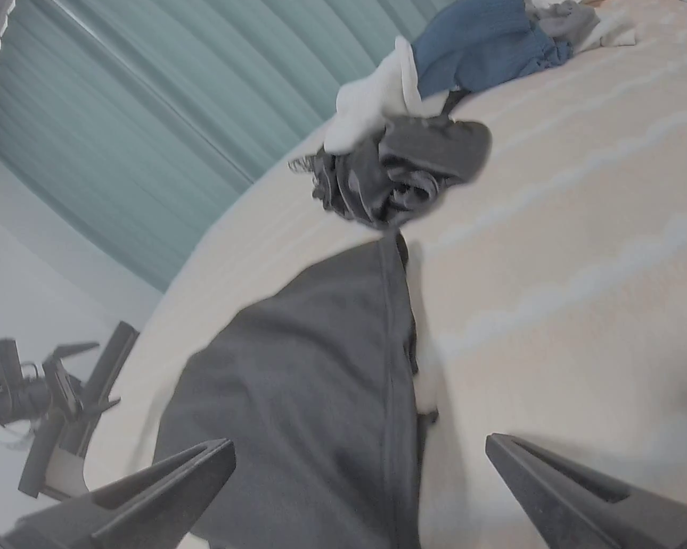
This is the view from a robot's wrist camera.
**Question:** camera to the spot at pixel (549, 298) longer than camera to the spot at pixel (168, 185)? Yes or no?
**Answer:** no

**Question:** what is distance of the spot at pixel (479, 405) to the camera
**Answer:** I'd say 10.1 centimeters.

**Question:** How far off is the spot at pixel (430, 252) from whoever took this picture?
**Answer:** Roughly 18.5 centimeters from the viewpoint.

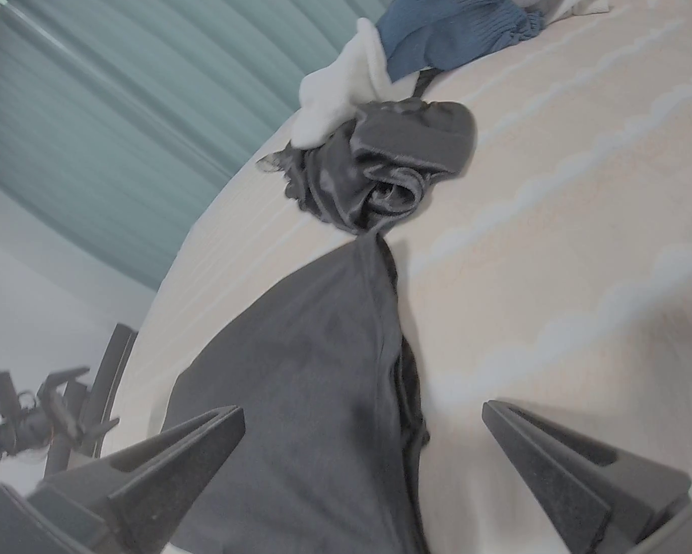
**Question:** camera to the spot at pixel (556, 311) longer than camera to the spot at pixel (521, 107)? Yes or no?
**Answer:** no

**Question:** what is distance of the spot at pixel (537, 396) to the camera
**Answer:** I'd say 7.9 centimeters.

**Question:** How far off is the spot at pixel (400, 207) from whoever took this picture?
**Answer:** Roughly 17.2 centimeters from the viewpoint.

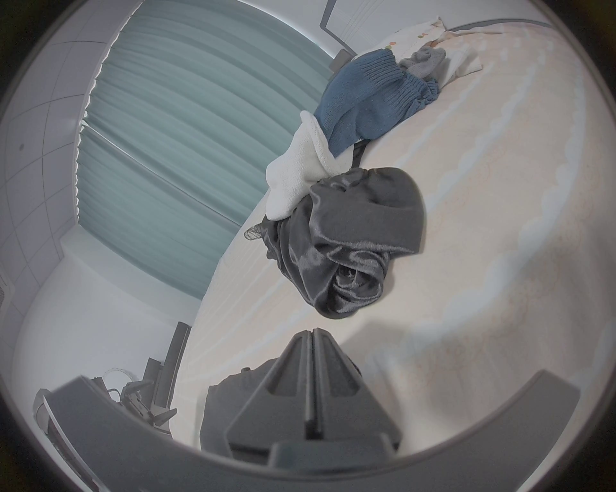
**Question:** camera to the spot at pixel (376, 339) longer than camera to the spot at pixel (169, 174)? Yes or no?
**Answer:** no

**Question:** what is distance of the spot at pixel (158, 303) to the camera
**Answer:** I'd say 179.2 centimeters.

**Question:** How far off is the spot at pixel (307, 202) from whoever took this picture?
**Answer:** Roughly 19.8 centimeters from the viewpoint.

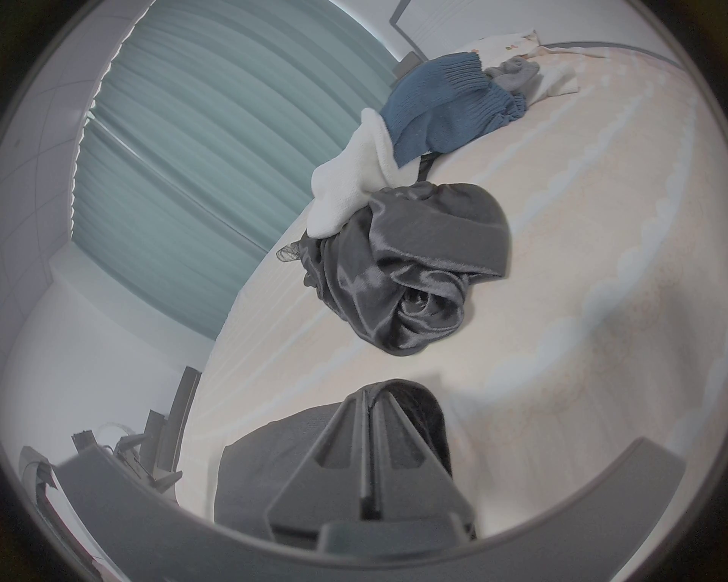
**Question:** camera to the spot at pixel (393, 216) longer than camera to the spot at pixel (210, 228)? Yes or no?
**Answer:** no

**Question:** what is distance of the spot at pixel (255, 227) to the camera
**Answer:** I'd say 141.0 centimeters.

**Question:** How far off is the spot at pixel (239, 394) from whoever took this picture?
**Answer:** Roughly 30.6 centimeters from the viewpoint.

